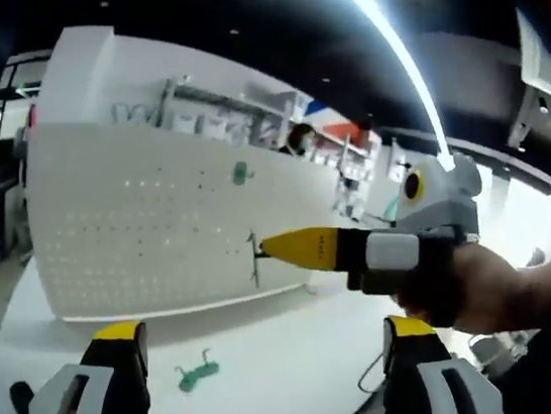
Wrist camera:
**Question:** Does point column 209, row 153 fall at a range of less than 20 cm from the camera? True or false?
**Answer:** false

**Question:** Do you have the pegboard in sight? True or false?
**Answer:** true

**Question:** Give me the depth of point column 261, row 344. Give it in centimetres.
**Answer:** 37.0

